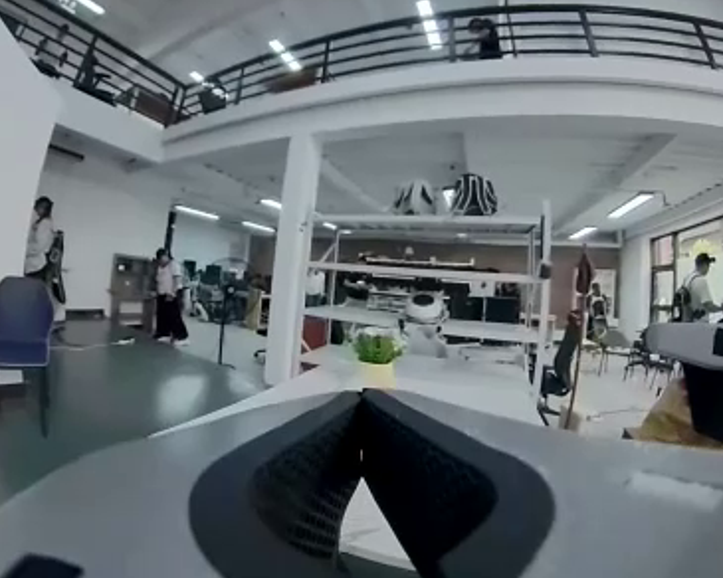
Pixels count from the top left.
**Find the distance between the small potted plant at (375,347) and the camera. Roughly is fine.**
About 0.9 meters from the camera.

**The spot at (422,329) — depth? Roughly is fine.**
2.2 meters from the camera.

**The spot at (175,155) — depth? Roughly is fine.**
It's roughly 3.2 meters from the lens.

